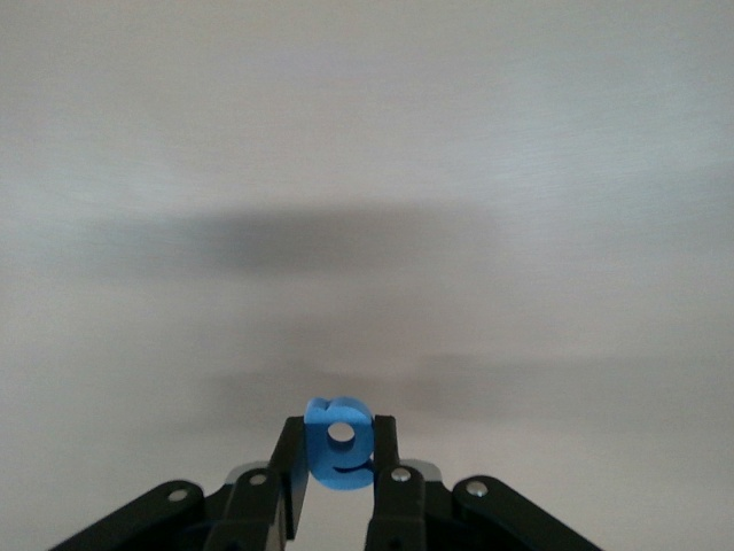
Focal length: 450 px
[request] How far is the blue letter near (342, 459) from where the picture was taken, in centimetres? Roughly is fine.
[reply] 14 centimetres
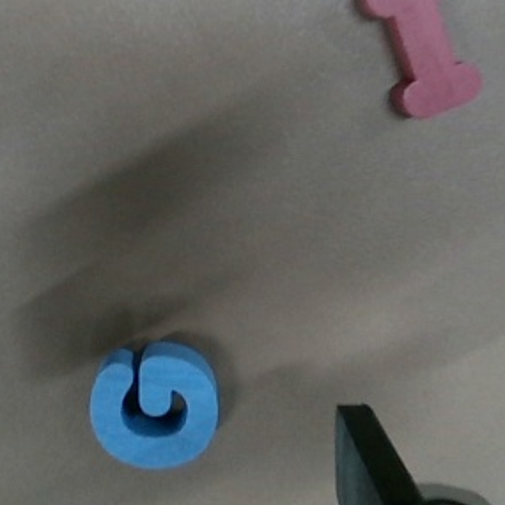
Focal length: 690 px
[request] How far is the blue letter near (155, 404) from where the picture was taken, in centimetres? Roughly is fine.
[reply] 17 centimetres
